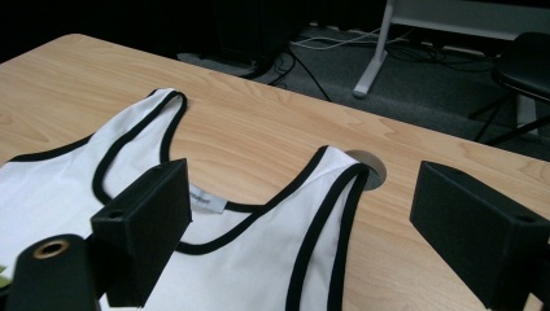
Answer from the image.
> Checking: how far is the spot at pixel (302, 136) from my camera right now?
about 297 mm
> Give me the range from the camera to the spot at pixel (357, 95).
about 1468 mm
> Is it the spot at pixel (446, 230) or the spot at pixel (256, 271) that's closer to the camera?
the spot at pixel (446, 230)
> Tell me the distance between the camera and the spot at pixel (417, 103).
about 1420 mm
